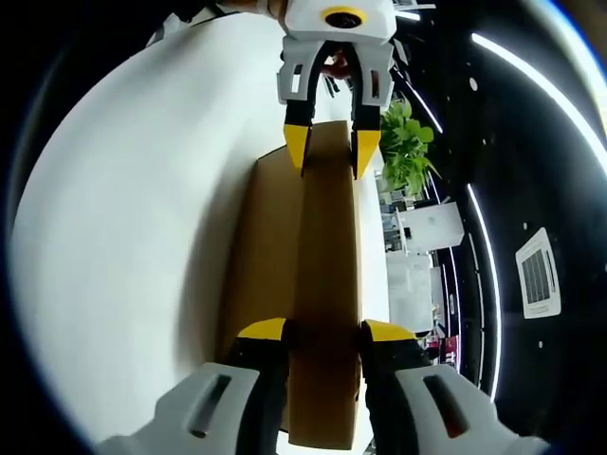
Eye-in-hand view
The plant seen at column 403, row 142 is at a depth of 0.578 m.
The estimated distance from the plant seen at column 403, row 142 to point column 343, row 300 is 0.635 m.
The range from the camera to point column 213, row 107 is 0.190 m.
The depth of point column 418, row 303 is 0.957 m.
In camera coordinates, point column 374, row 191 has a depth of 1.079 m.
The distance between the lens and point column 178, row 350 is 0.115 m.
